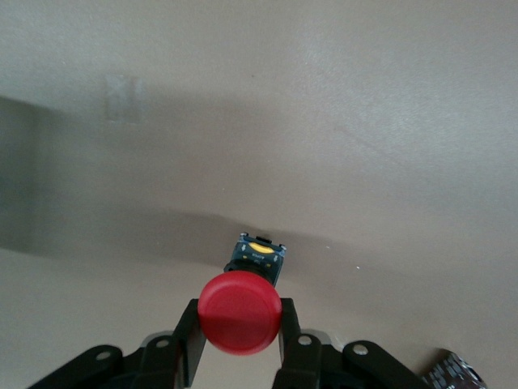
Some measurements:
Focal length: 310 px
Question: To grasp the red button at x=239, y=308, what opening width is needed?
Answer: 3.6 centimeters.

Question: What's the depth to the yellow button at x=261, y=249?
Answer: 17.0 centimeters.

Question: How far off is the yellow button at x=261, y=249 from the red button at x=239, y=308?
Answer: 4.2 centimeters.

